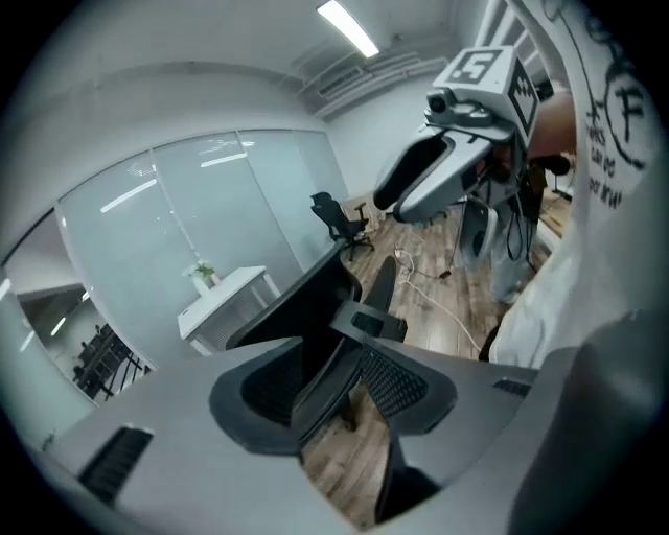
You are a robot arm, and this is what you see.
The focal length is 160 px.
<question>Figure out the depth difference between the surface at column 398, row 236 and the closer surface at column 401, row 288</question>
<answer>By about 96.4 cm.</answer>
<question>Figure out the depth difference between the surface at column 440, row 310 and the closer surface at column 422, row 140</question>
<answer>By about 94.2 cm.</answer>
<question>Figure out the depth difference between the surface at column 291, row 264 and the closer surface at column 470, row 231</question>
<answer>By about 99.1 cm.</answer>
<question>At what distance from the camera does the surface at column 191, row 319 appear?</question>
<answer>87.8 cm, roughly.</answer>
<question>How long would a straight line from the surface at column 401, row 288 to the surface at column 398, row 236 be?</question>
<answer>approx 124.5 cm</answer>
